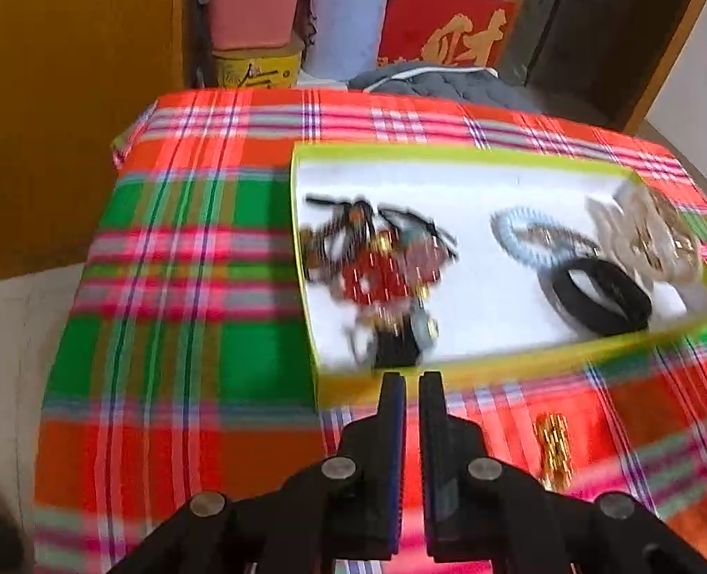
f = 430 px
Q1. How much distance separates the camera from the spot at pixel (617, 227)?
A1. about 28.2 cm

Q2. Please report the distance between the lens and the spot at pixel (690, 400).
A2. about 19.5 cm

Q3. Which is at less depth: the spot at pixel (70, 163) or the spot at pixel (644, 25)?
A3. the spot at pixel (70, 163)

